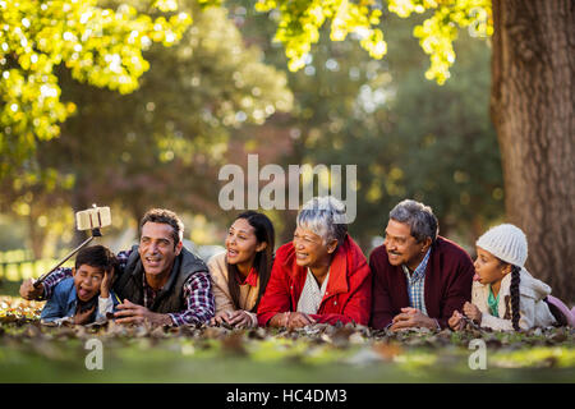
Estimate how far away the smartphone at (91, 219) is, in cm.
710.5
